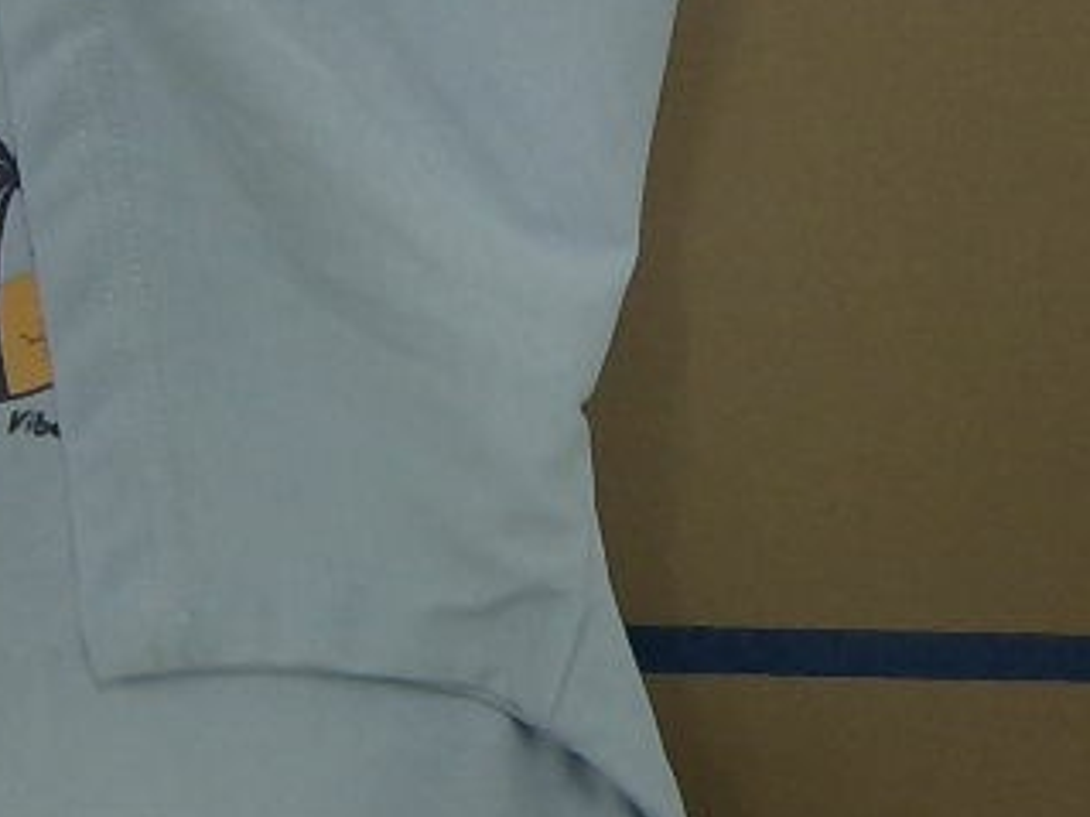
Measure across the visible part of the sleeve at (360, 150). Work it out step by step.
Real size ~ 13.1 cm
Endpoints: (10, 120), (640, 175)
Size in pixels = sqrt((640 - 10)**2 + (175 - 120)**2) = 632 px
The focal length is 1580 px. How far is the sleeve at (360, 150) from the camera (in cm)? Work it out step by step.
Depth = focal length * real size / size in pixels = 1580 * 13.1 / 632 = 32.8 cm
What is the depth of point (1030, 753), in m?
0.330
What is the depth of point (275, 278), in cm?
32.8
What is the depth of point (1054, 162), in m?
0.333
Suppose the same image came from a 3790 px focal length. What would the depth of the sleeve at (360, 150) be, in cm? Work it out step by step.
Depth = focal length * real size / size in pixels = 3790 * 13.1 / 632 = 78.6 cm
